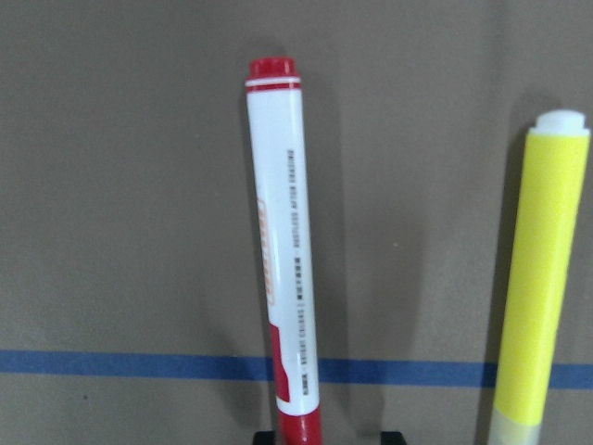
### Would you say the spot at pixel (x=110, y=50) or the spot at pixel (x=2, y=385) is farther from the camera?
The spot at pixel (x=2, y=385).

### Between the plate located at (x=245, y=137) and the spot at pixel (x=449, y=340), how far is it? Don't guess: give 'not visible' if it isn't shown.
not visible

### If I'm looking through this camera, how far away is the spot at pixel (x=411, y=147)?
13.2 cm.

